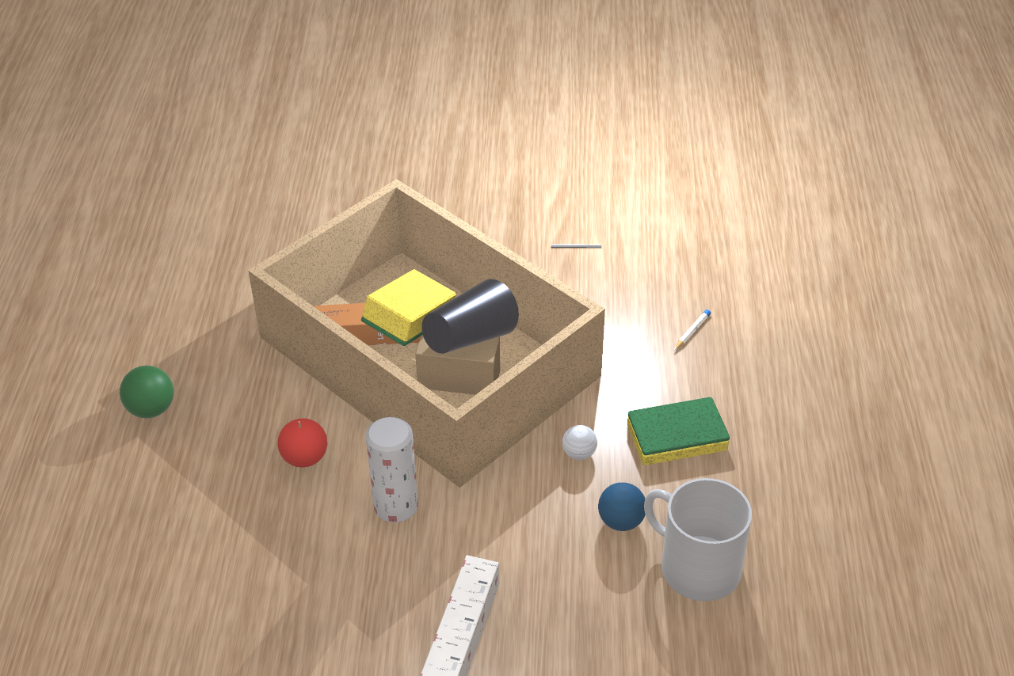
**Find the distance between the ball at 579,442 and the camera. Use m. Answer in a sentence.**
The ball at 579,442 is at a depth of 1.74 m.

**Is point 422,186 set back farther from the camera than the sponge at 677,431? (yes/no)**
yes

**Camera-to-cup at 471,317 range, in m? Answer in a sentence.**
Relative to the camera, the cup at 471,317 sits at a depth of 1.77 m.

